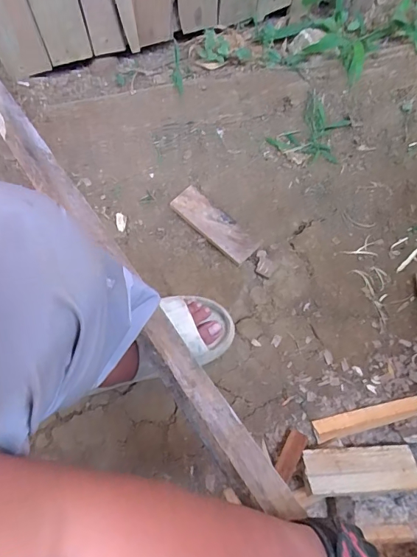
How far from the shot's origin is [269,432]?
2.209ft

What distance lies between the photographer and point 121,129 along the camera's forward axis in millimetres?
858

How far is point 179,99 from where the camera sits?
881mm

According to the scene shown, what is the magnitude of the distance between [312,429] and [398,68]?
2.471ft

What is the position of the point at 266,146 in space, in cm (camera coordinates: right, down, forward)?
(11.6, -26.5, 86.4)

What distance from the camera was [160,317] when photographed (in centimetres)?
55.1

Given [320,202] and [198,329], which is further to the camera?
[320,202]

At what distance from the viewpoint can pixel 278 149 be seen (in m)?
0.86

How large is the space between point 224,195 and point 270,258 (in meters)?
0.15

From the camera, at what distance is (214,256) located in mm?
773

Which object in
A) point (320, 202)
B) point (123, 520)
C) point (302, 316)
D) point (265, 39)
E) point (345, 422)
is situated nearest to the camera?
point (123, 520)

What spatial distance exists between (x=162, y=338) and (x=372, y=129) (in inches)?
25.53

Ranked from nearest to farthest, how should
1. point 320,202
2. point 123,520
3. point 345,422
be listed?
point 123,520, point 345,422, point 320,202

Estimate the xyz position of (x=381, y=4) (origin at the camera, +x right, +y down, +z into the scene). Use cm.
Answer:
(40.4, -64.0, 100.5)

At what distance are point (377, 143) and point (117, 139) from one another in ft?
1.72

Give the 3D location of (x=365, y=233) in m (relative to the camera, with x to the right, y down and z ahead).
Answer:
(0.291, -0.084, 0.804)

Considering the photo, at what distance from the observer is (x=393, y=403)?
2.251 ft

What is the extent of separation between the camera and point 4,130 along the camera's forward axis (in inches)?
26.48

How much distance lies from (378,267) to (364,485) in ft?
1.20

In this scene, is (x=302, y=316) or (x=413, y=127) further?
(x=413, y=127)

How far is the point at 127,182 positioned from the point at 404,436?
64.2 cm

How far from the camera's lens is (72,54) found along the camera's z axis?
88.5 cm
